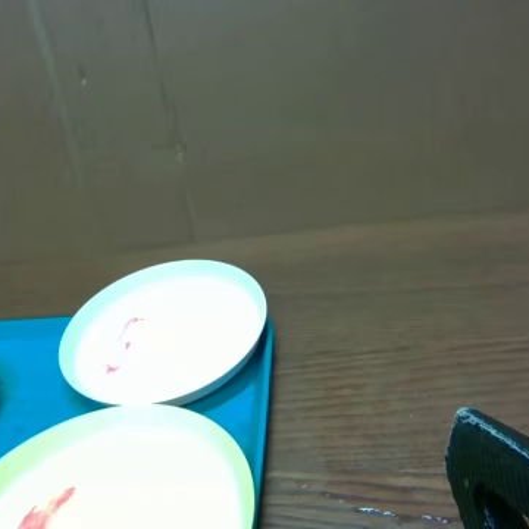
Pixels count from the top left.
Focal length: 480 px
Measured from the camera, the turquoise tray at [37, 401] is 40.1cm away.
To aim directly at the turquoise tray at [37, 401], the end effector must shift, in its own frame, down.
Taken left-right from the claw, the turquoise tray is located 15.4cm left.
